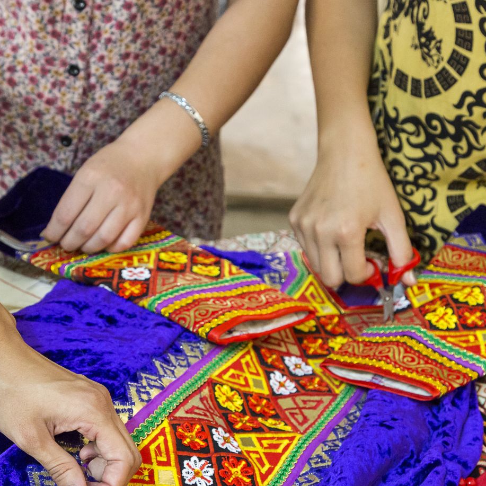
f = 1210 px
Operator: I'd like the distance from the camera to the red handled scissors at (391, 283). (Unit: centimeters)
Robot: The camera is 134.5 centimeters from the red handled scissors at (391, 283).
